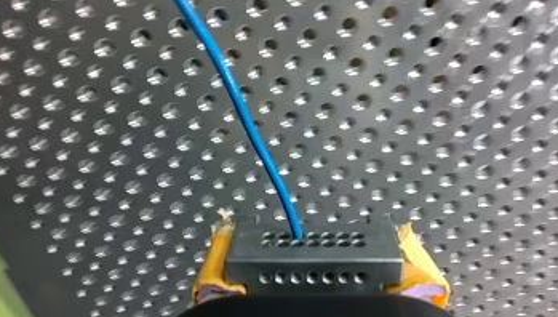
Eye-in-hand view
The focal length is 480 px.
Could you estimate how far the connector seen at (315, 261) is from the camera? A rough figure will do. About 109 millimeters.
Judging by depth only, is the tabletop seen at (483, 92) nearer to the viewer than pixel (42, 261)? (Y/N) Y.
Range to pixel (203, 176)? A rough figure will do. About 284 millimeters.
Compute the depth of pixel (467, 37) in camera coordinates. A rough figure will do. About 236 millimeters.
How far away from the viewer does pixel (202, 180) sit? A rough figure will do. About 285 millimeters.
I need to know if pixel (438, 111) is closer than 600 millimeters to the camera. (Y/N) Y.
